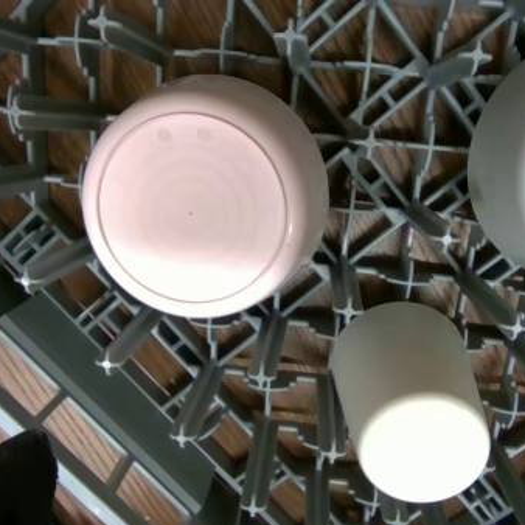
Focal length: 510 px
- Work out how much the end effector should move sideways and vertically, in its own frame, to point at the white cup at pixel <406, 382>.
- 1.9 in right, 2.4 in down
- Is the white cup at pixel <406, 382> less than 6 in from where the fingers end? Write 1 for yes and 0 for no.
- 1
